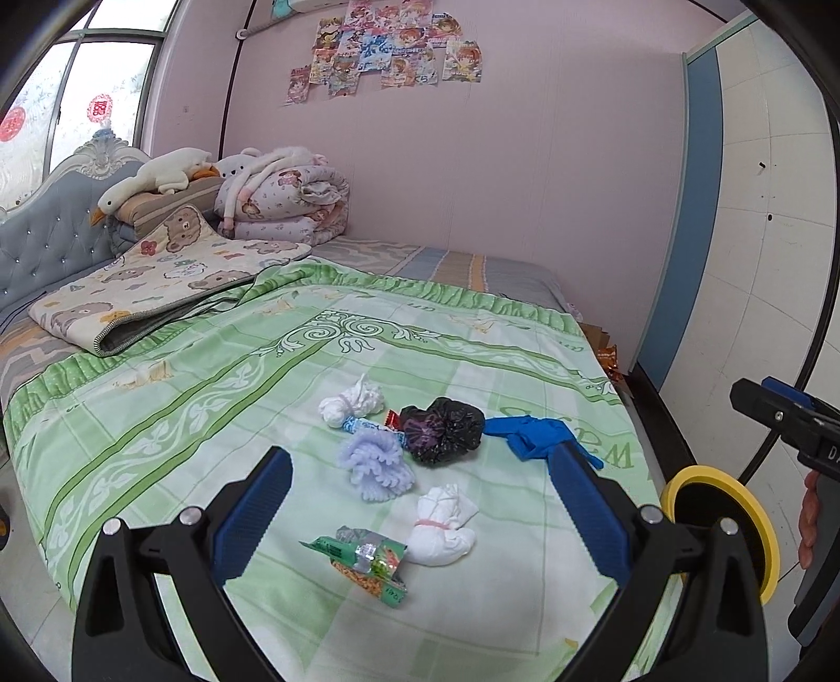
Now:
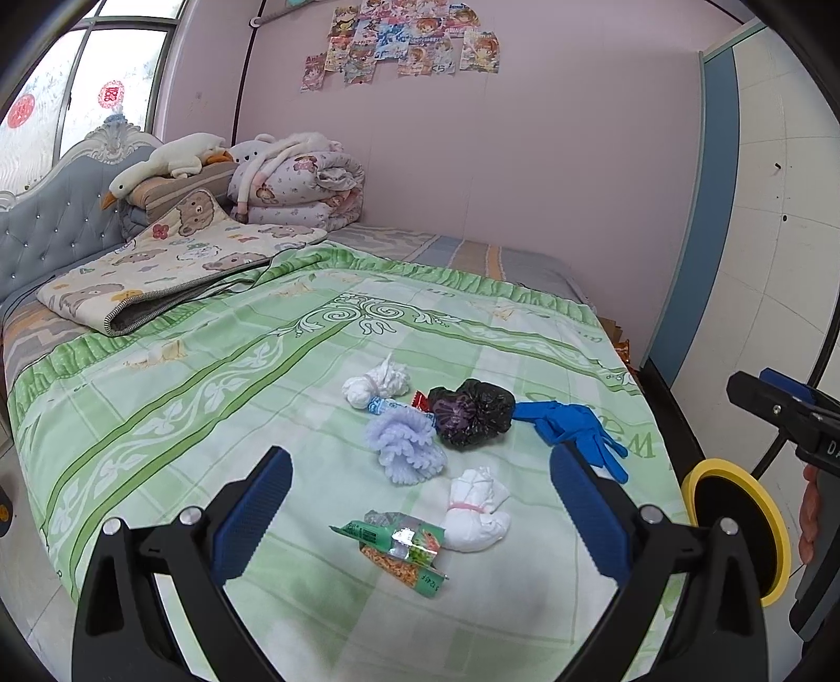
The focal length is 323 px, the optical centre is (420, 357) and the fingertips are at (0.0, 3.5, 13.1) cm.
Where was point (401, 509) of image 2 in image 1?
[370, 525]
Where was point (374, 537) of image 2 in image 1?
[339, 552]
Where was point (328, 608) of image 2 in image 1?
[302, 617]
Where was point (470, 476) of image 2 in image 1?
[435, 493]
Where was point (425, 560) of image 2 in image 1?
[386, 574]
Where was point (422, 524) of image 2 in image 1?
[385, 540]
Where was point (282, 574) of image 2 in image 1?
[260, 585]
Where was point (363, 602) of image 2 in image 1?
[333, 612]
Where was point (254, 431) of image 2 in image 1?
[235, 450]
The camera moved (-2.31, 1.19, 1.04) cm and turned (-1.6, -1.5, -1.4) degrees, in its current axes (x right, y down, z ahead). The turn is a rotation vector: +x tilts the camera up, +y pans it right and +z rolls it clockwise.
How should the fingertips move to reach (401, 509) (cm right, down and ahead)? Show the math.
Same point in image 1: (370, 525)
Lens distortion: too large to triangulate
Depth ≈ 24.7 cm
Right of the camera ≈ -1.6 cm
Down from the camera ≈ 12.6 cm
Offset = (right, down, depth) − fingertips = (-1.6, 12.6, 24.7) − (0.0, 3.5, 13.1) = (-1.6, 9.1, 11.6) cm
Is that point where the fingertips would close? no
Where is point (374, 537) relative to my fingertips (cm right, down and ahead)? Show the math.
Same point in image 1: (339, 552)
Lens distortion: too large to triangulate
Depth ≈ 17.4 cm
Right of the camera ≈ -2.8 cm
Down from the camera ≈ 11.0 cm
Offset = (right, down, depth) − fingertips = (-2.8, 11.0, 17.4) − (0.0, 3.5, 13.1) = (-2.8, 7.5, 4.3) cm
Is that point where the fingertips would close? no
